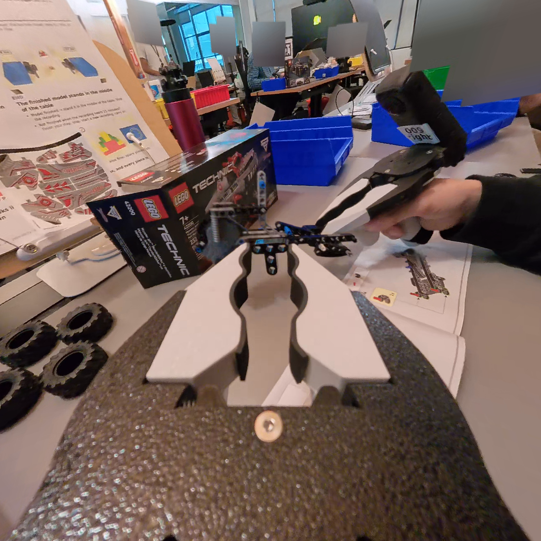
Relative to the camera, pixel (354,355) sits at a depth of 7.0 cm.
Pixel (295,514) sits 3.9 cm from the camera.
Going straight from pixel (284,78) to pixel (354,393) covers 356.0 cm.
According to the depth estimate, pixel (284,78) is 273.4 cm from the camera.
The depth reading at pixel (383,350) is 7.2 cm.
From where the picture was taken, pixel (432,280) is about 28.2 cm away.
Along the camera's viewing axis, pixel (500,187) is 25.1 cm out.
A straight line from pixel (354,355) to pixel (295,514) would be 4.1 cm long.
